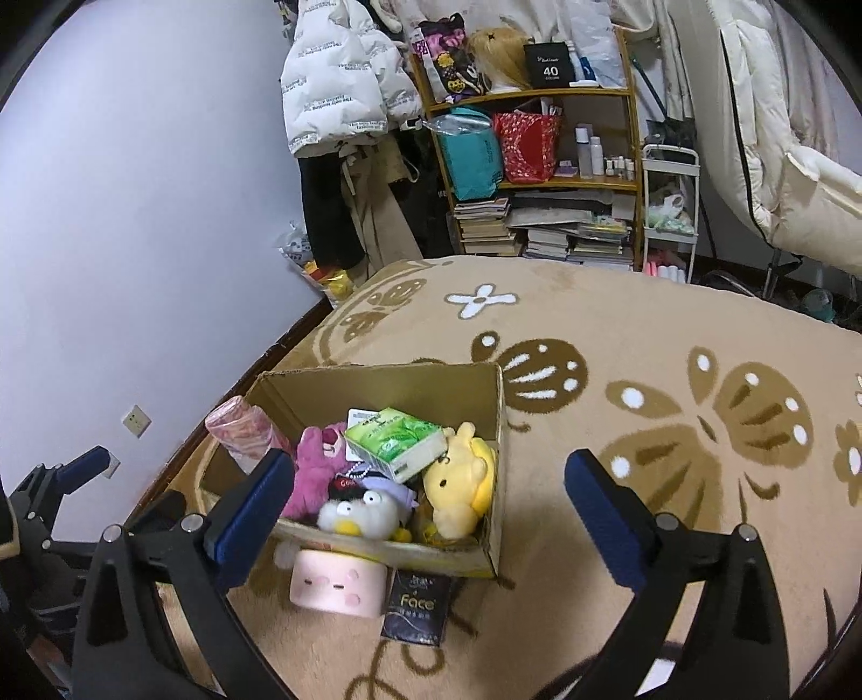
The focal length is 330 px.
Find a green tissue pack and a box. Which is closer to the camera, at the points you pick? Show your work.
Green tissue pack: at (399, 443), depth ~ 23.9 cm
Box: at (444, 394), depth ~ 28.1 cm
Comparison: 23.9 < 28.1
Answer: green tissue pack
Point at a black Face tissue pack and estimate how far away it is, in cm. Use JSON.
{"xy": [417, 611], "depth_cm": 20.0}
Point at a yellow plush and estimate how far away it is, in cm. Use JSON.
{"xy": [459, 482], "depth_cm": 22.9}
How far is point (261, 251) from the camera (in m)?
1.12
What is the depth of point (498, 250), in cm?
117.6
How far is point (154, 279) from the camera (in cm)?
79.5
